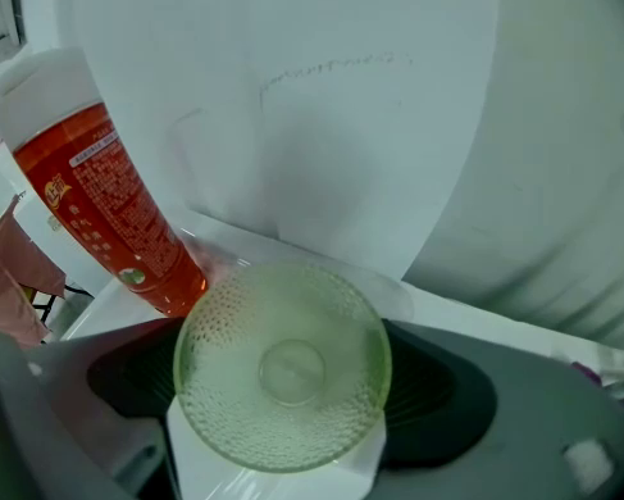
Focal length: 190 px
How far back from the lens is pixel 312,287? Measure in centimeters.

Around 10 cm.

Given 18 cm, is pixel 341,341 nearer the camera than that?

yes

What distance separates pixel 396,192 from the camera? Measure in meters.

About 0.09 m.

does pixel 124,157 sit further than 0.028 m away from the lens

yes

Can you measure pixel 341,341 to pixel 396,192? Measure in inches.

About 3 in, straight-line.

